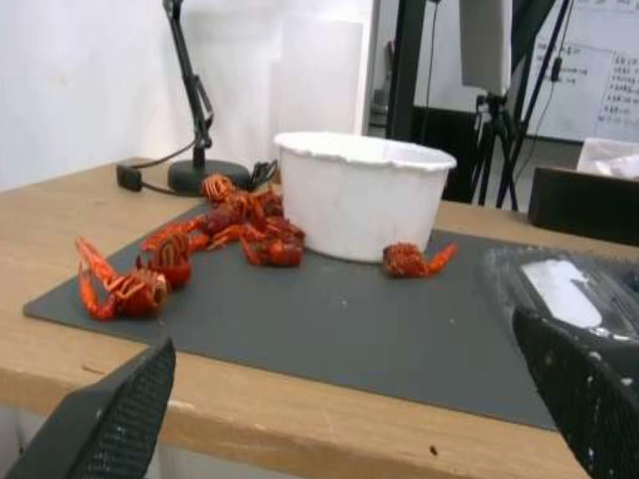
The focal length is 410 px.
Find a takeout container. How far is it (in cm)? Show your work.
Pixel: (362, 195)
Edge pixels: (283, 186), (437, 210)
Span in pixels = √((437 − 283)² + (210 − 186)²) = 156 px
Actual span ≈ 18.0 cm
Depth = focal length × actual span ÷ span in pixels = 410 × 18.0 ÷ 156 = 47.3 cm
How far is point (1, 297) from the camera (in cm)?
34.0
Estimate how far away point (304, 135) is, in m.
0.592
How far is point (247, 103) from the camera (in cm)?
83.8
